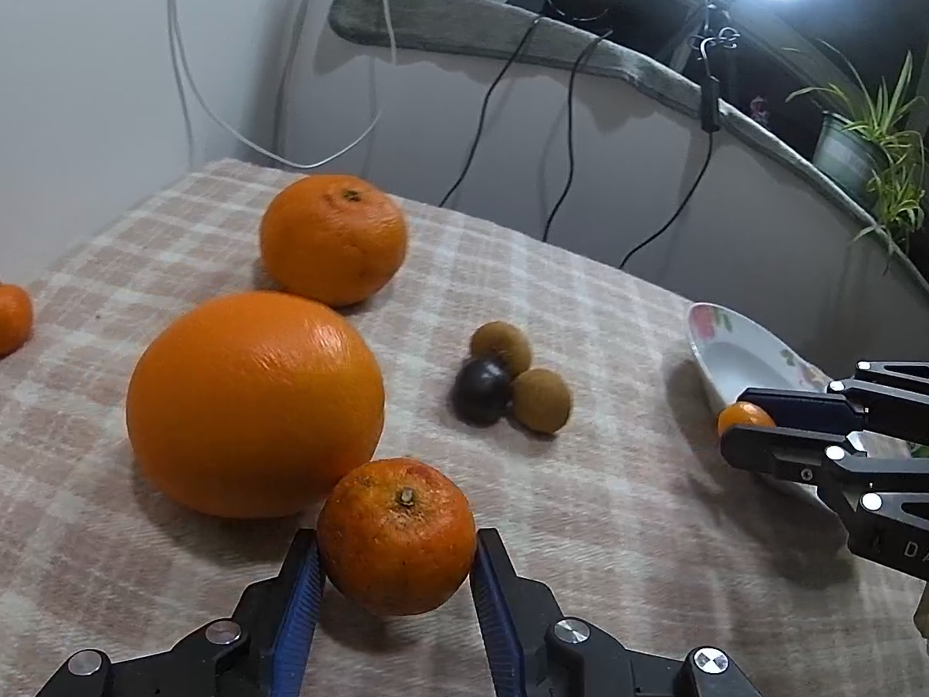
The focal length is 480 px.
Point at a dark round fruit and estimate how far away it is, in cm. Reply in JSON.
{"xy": [481, 385], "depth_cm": 18.6}
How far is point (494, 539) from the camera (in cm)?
11.1
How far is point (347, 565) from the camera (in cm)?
10.0
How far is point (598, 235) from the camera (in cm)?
50.0
